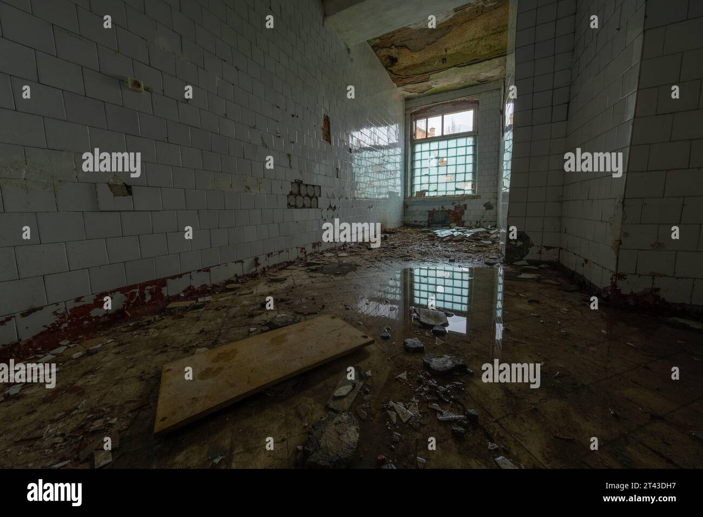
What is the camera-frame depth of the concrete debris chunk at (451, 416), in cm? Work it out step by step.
Opposite edges: (436, 416), (465, 416)
Physical size across the view ≈ 12.1 cm
Apparent size = 465 - 436 = 29 px
Focal length ≈ 270 px
Distance = focal length * physical size / apparent size = 270 * 12.1 / 29 = 112.7 cm
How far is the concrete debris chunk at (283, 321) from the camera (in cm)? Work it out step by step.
Opposite edges: (267, 326), (299, 318)
Physical size across the view ≈ 25.1 cm
Apparent size = sqrt((299 - 267)^2 + (326 - 318)^2) = 33 px
Distance = focal length * physical size / apparent size = 270 * 25.1 / 33 = 205.4 cm
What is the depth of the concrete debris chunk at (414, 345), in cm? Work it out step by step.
Opposite edges: (402, 345), (424, 345)
Physical size across the view ≈ 13.1 cm
Apparent size = 424 - 402 = 22 px
Distance = focal length * physical size / apparent size = 270 * 13.1 / 22 = 160.8 cm
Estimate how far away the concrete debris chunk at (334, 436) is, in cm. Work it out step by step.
Opposite edges: (304, 442), (358, 442)
Physical size across the view ≈ 19.5 cm
Apparent size = 358 - 304 = 54 px
Distance = focal length * physical size / apparent size = 270 * 19.5 / 54 = 97.5 cm
